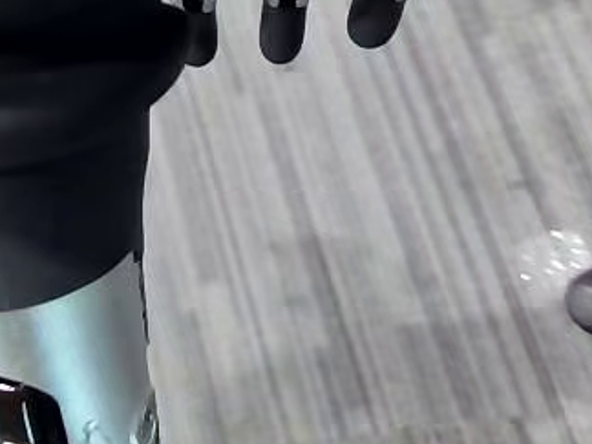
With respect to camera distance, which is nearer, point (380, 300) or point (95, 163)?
point (95, 163)

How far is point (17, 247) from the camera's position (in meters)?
0.06

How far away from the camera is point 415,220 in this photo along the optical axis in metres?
0.61

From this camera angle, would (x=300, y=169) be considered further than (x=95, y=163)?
Yes

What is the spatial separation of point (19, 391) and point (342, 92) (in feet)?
1.96

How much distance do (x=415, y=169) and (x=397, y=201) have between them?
0.04 metres

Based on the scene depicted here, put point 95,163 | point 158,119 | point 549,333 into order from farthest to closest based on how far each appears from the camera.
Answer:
1. point 158,119
2. point 549,333
3. point 95,163

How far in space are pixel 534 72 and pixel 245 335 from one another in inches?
16.45

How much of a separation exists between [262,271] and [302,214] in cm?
8.2

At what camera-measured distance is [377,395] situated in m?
0.61

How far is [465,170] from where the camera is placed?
1.956 ft

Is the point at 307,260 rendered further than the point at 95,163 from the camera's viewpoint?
Yes

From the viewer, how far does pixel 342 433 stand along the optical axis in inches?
24.36

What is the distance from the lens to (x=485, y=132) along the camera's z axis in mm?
594

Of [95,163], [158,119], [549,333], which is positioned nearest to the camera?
[95,163]

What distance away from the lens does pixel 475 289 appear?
0.59m

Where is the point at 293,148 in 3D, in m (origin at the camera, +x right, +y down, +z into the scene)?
(-0.004, -0.087, 0.655)

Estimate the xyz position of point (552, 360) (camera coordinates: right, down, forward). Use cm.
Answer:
(23.0, 12.5, 56.8)

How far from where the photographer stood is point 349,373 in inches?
24.39

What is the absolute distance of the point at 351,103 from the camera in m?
0.64

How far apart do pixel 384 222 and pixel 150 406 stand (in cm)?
53.1

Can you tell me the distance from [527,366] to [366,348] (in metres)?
0.15

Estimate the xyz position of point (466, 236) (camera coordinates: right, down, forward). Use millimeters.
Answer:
(167, 12, 593)
